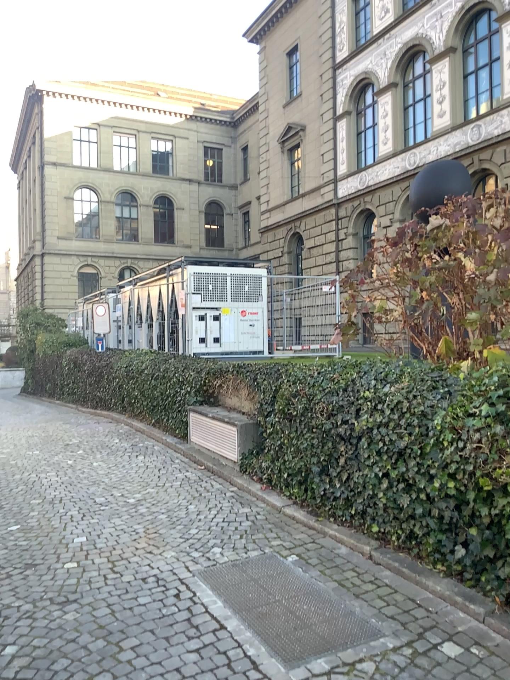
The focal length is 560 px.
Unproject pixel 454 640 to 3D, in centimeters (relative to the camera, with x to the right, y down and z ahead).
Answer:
(105, 162, 296)

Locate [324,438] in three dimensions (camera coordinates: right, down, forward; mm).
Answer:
(614, 926, 4934)

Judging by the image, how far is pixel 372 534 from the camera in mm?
4266

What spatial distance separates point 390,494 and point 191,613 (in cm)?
163

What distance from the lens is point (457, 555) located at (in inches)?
139

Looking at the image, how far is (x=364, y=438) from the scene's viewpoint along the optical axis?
175 inches

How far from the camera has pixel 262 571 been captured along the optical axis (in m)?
3.84

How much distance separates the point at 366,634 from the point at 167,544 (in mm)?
1845

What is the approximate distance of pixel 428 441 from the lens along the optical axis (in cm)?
376

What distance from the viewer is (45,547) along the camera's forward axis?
14.3 ft

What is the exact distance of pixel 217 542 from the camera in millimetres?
4398

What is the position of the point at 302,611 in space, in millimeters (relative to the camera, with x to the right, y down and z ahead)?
(286, 1630, 3299)

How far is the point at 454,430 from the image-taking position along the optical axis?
3.56m

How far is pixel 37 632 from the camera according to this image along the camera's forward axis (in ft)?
10.3
